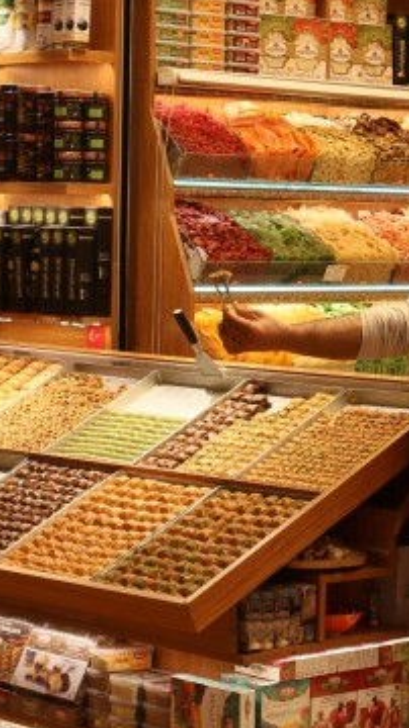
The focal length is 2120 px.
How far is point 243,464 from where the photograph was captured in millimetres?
5685

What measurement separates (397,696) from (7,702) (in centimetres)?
112

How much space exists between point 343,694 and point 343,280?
255cm

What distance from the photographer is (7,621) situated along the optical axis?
604 cm

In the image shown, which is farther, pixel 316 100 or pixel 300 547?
pixel 316 100

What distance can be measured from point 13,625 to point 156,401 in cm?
81

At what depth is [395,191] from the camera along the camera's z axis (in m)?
8.07

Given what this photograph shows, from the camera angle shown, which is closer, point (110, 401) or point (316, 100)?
point (110, 401)

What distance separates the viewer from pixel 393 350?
5175mm

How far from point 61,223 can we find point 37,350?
0.50 m

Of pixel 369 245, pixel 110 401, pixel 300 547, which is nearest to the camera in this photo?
pixel 300 547

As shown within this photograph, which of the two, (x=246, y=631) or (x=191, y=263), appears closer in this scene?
(x=246, y=631)

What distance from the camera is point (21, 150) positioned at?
23.8 feet

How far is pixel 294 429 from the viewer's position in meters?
5.71

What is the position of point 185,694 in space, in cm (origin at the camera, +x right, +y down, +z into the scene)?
(-5, 82, 531)

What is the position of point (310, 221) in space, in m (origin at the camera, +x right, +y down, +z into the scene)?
(0.39, -0.52, 7.68)

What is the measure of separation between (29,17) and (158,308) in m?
1.11

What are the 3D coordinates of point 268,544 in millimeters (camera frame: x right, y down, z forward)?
(155, 437, 5172)

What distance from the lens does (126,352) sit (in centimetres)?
698

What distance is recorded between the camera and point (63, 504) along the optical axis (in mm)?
5974

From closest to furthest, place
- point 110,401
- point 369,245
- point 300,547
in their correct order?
1. point 300,547
2. point 110,401
3. point 369,245

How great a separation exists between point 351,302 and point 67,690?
2584mm

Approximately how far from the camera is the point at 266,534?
526 cm
